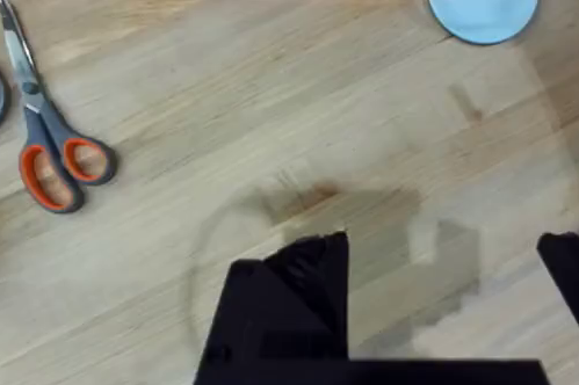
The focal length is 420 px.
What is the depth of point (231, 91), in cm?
41.4
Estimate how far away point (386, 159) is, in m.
0.420
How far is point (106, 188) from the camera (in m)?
0.401
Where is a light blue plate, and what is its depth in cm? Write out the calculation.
Pixel: (484, 21)
Opposite edges: (440, 22), (528, 22)
Span in pixels = 528 - 440 = 88 px
Actual span ~ 9.1 cm
Depth = focal length * actual span / span in pixels = 420 * 9.1 / 88 = 43.4 cm
